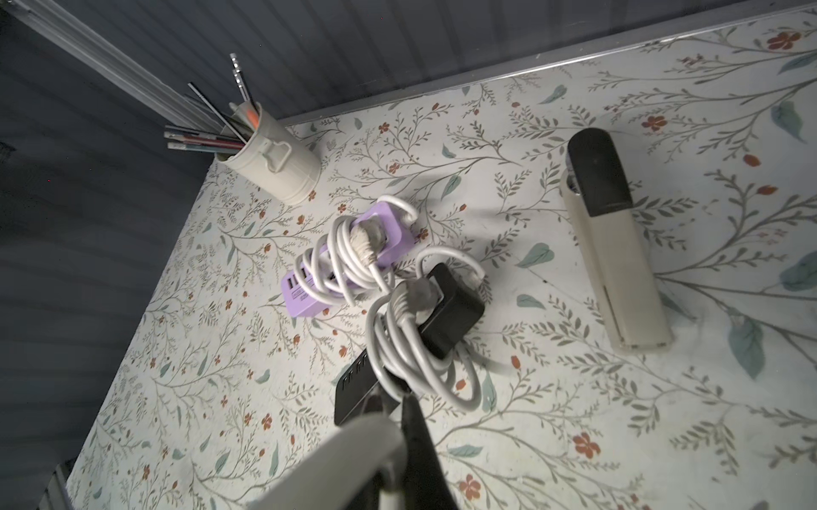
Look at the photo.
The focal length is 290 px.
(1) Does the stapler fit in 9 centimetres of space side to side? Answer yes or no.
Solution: yes
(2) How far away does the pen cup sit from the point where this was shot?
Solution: 38.8 centimetres
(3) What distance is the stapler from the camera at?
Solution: 18.8 centimetres
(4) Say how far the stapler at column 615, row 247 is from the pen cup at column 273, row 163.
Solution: 38.4 centimetres
